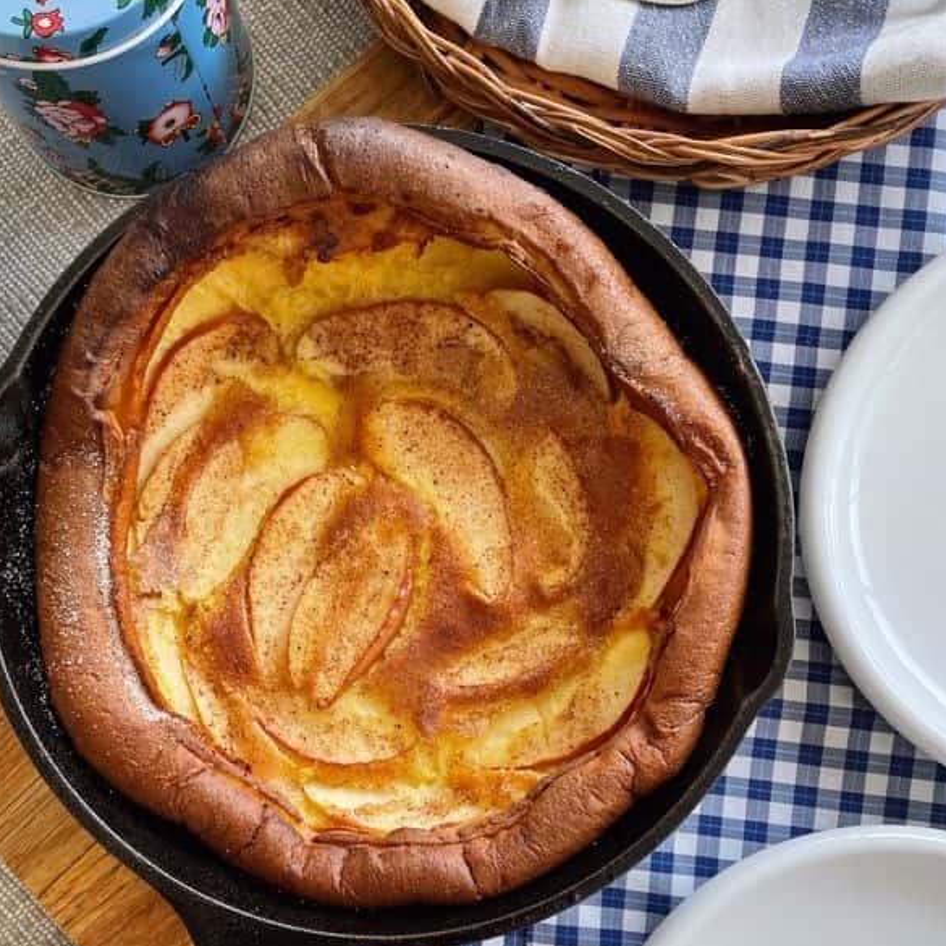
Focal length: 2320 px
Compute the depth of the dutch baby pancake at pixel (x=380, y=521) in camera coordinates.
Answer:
Approximately 0.768m
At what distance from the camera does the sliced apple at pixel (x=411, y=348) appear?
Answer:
Approximately 0.769m
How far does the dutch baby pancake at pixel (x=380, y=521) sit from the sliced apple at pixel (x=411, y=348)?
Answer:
Approximately 0.058m
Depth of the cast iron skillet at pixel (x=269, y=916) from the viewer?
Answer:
Approximately 0.744m
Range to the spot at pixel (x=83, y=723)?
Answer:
Approximately 0.737m
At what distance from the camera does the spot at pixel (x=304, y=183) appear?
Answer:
Approximately 0.723m
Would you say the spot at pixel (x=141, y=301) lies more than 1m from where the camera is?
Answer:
No
